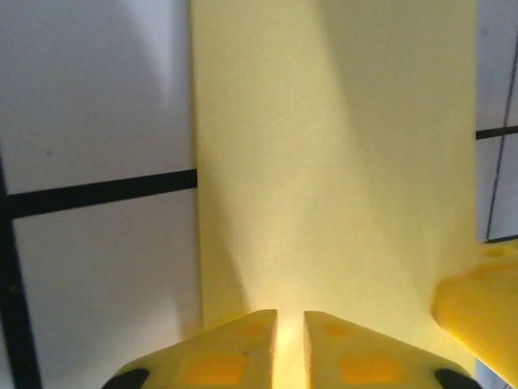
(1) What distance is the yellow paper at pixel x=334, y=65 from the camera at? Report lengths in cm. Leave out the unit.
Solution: 9.8
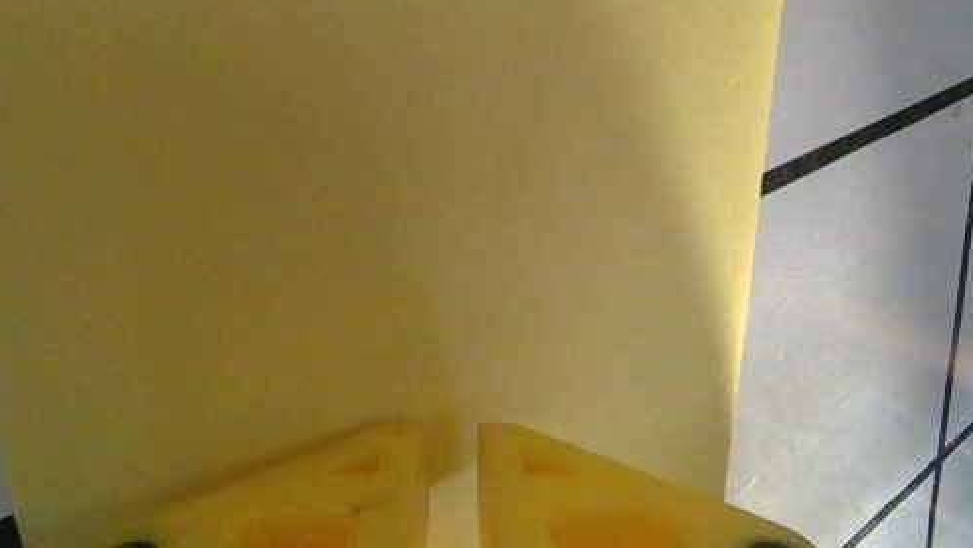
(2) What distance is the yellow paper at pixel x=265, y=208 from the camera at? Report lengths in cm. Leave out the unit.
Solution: 7.5
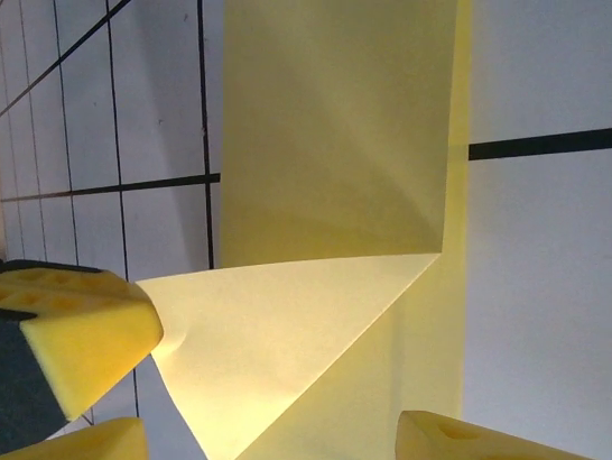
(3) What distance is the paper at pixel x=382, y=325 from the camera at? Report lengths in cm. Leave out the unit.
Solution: 13.5
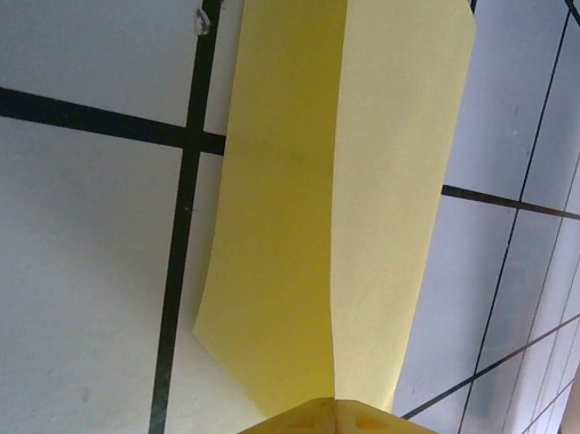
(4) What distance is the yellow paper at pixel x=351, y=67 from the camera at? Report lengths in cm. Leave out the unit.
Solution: 10.2
